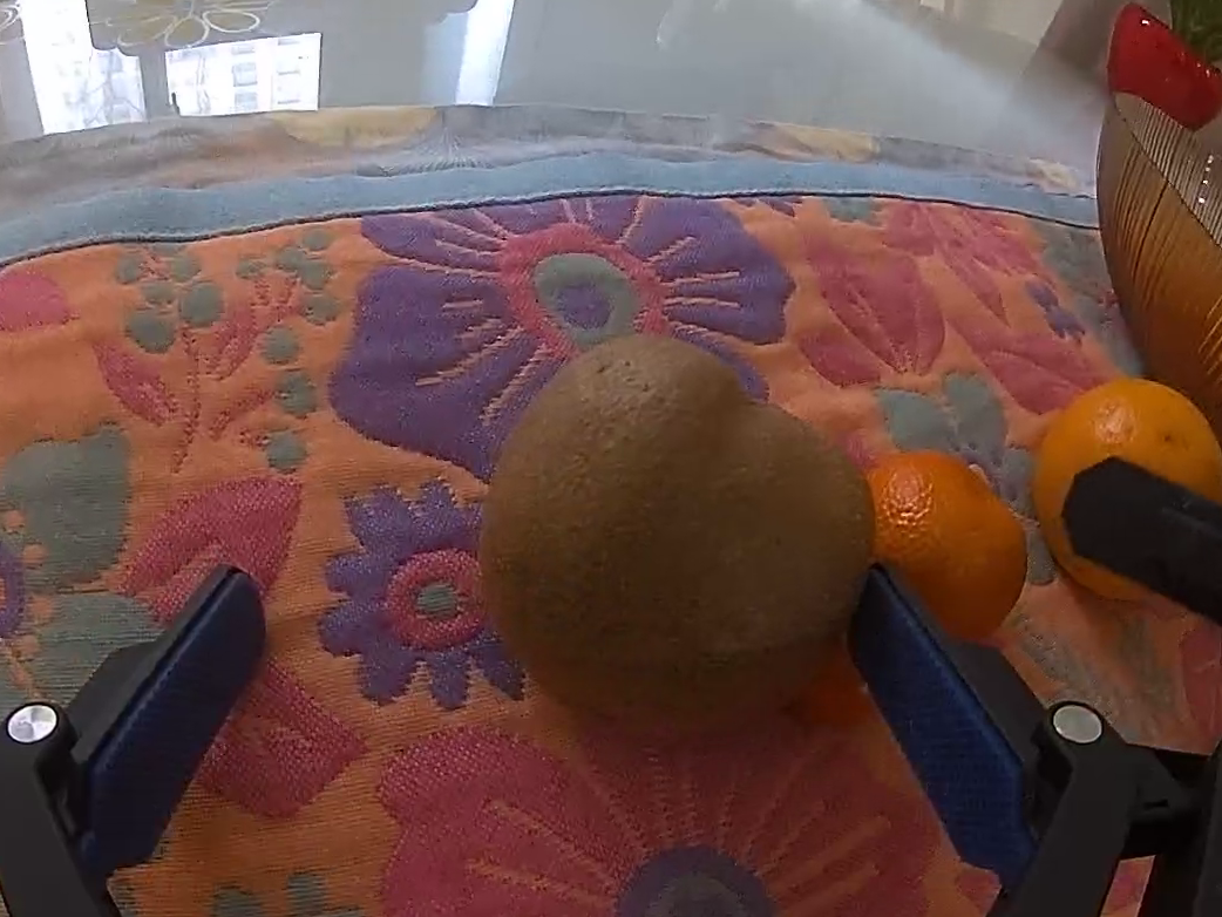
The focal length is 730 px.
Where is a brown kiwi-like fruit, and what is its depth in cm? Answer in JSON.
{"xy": [676, 554], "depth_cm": 8.6}
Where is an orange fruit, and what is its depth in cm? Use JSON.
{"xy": [949, 532], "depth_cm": 11.4}
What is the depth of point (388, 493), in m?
0.13
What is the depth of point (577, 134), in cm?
23.3
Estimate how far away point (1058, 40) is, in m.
0.61
